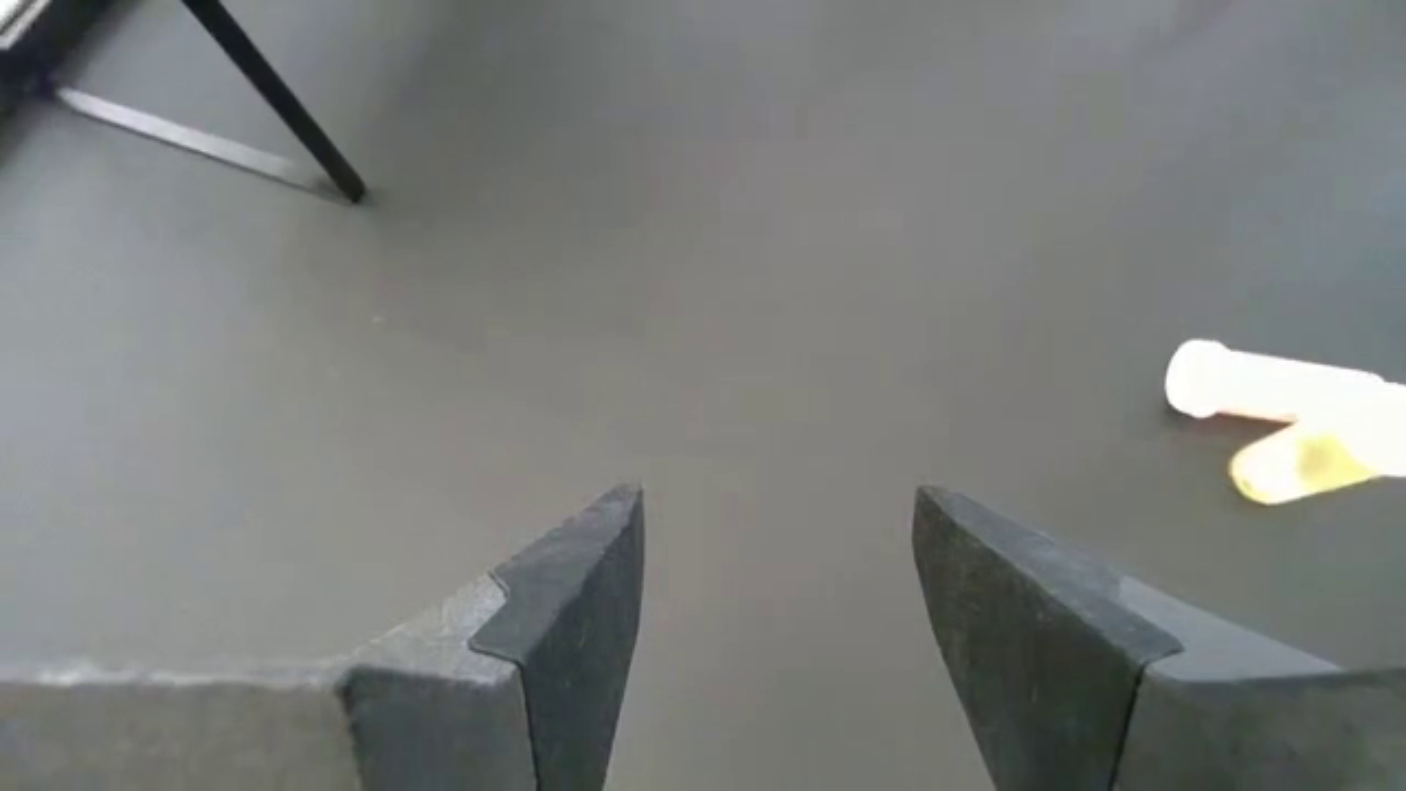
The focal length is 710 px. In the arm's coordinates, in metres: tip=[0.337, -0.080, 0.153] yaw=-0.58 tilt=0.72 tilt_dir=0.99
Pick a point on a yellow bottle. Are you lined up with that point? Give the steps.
Yellow bottle: pixel (1334, 451)
Going straight down, the gripper lands at: (740, 617)
Error right in the image ≈ 0.185 m
Error up in the image ≈ 0.043 m
Image right, in the arm's axes = (cos(yaw), sin(yaw)) = (cos(-0.58), sin(-0.58)) = (0.836, -0.548)
Image up, in the arm's axes = (-sin(yaw), cos(yaw)) = (0.548, 0.836)
Move = error right × image right + error up × image up = 0.185 × (0.836, -0.548) + 0.043 × (0.548, 0.836) = (0.178, -0.065) m
Target = tip + move = (0.337, -0.080) + (0.178, -0.065) = (0.515, -0.145) m
Distance to move = √(0.178² + (-0.065)²) = 0.189 m
Lined up (within 0.02 m)? 0.189 ≥ 0.02, so no
